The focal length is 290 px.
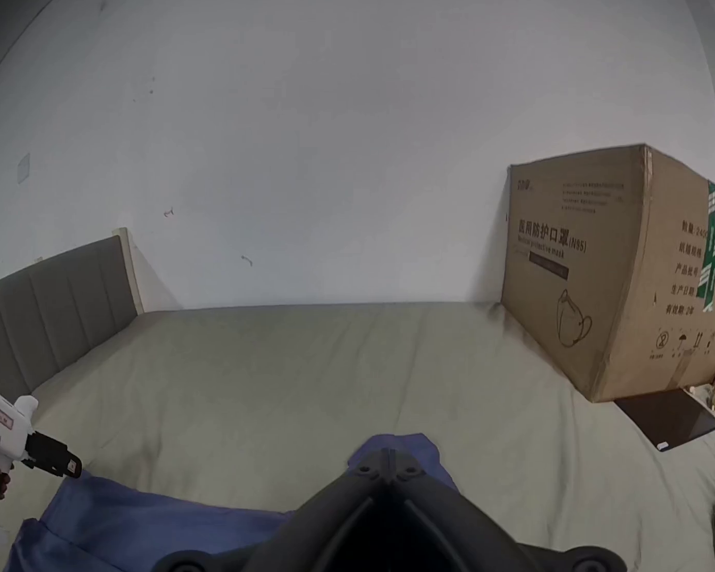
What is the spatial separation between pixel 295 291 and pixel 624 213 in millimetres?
989

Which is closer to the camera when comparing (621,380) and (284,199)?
(621,380)

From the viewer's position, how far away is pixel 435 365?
0.597 m

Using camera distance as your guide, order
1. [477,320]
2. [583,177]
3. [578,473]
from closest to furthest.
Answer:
[578,473], [583,177], [477,320]

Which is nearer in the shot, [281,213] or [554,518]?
[554,518]

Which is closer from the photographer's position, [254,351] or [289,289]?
[254,351]

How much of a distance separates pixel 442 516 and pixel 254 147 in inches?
43.22

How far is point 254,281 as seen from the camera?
1.061 meters

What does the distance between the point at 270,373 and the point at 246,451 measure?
227 millimetres

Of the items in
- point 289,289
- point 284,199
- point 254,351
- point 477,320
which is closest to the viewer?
point 254,351

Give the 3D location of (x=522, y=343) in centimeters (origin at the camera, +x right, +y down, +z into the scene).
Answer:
(43.0, 14.0, 67.6)

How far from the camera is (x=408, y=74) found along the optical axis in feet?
2.687

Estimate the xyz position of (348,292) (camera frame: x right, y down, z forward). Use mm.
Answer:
(-32, 23, 1048)

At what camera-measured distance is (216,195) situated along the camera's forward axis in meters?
0.983

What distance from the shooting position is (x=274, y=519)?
0.264m

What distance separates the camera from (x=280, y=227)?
1.001m

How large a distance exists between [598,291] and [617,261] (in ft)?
0.264

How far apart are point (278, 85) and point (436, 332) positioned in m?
0.965

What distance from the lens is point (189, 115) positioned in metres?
0.900

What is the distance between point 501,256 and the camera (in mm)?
966

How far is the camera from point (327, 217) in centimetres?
98.1

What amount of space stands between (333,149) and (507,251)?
68.3 cm

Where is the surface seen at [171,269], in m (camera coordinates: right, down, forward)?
(-0.771, -0.092, 1.073)
